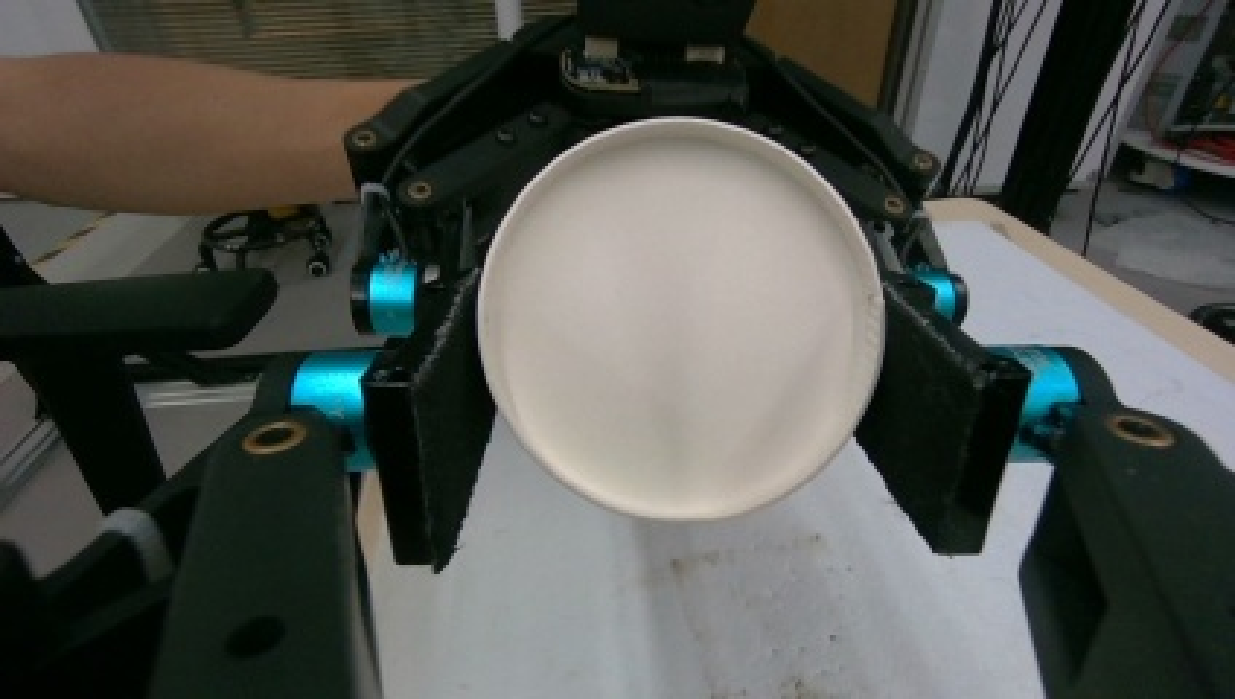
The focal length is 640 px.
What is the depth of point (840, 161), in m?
0.158
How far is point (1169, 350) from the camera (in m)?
0.412
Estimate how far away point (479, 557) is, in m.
0.301
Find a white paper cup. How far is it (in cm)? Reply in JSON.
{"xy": [680, 321], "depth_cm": 9.0}
